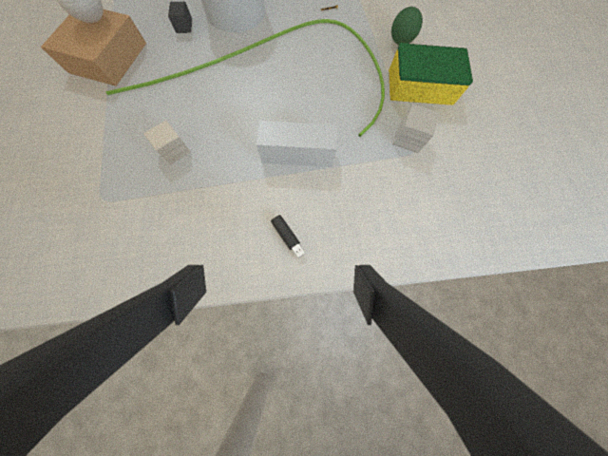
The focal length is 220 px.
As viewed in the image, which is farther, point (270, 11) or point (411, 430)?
point (411, 430)

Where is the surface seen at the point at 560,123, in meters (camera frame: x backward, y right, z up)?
(-0.285, 0.339, 0.139)

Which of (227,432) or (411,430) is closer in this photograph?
(227,432)

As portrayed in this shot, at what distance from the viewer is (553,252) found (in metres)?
0.237

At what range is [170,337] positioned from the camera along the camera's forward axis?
3.426 feet

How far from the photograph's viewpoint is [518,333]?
3.542 ft

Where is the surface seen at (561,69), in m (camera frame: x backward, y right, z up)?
(-0.311, 0.373, 0.229)

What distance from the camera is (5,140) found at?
0.858 ft

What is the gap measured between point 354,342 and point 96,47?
122.0cm

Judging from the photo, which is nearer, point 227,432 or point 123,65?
point 123,65

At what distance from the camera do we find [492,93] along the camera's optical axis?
0.972 ft

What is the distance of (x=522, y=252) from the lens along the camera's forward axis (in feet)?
0.775

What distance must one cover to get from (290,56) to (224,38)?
0.102 metres

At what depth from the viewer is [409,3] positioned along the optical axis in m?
0.343

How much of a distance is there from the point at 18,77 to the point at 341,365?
1.263m

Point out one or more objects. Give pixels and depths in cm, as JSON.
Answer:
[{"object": "sponge", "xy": [429, 74], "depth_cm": 25.6}, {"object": "block", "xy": [296, 143], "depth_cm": 22.7}, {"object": "box", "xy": [96, 47], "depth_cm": 26.0}, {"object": "ball", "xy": [407, 25], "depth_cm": 28.5}, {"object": "plug", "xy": [287, 235], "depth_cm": 22.5}]

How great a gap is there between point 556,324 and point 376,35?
1.608 m

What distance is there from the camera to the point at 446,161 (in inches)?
10.46
